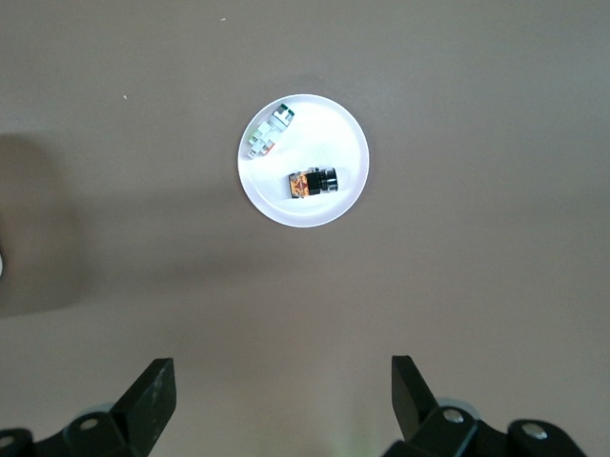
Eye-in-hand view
A string stretched from the spot at pixel x=476, y=267 to the spot at pixel x=25, y=321 would measure 704 mm.
The spot at pixel x=315, y=105 sits 505 mm from the camera.
Between the spot at pixel x=25, y=321 and the spot at pixel x=356, y=427, the more distant from the lens is the spot at pixel x=356, y=427.
The scene depth at the spot at pixel x=515, y=246 is 589 mm.
The estimated depth of the spot at pixel x=476, y=267 from the camera is 592 mm.
The estimated depth of the spot at pixel x=25, y=128 from the camera is 493 mm.
